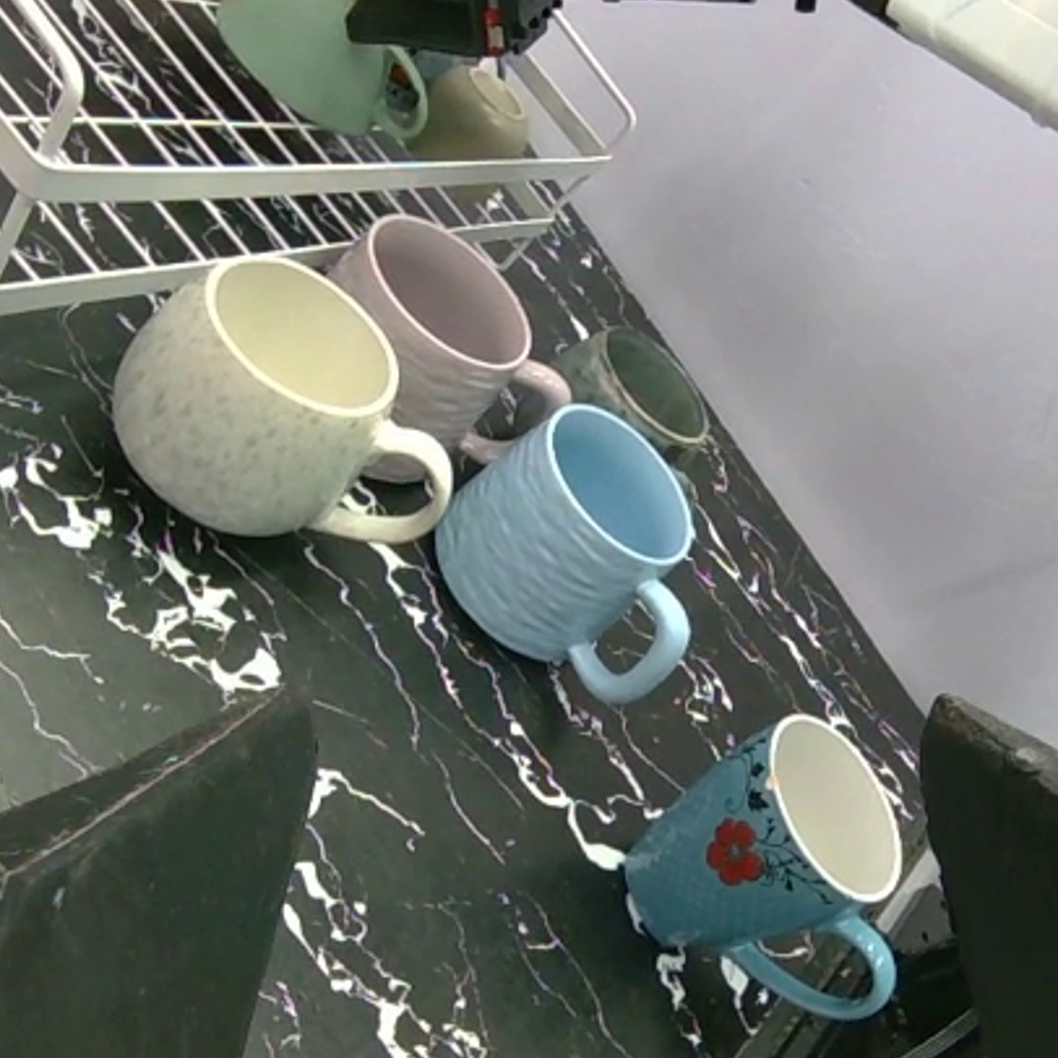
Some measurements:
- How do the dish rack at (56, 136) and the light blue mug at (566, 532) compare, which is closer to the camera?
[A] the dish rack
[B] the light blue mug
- [A] the dish rack
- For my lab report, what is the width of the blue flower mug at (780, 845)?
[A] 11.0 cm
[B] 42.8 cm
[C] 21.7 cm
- [A] 11.0 cm
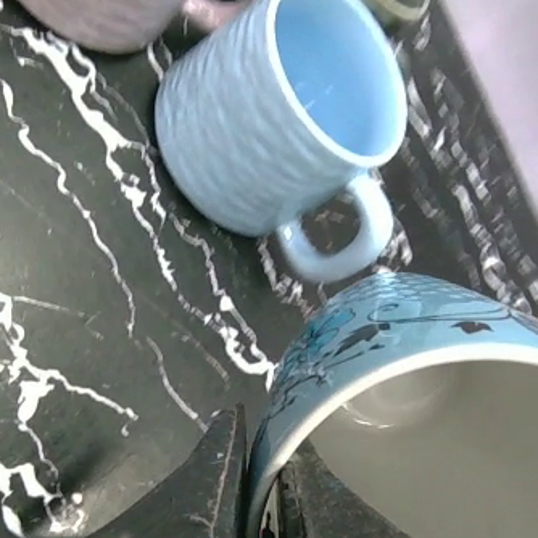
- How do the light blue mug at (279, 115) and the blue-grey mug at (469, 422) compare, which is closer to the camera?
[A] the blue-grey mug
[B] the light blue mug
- [A] the blue-grey mug
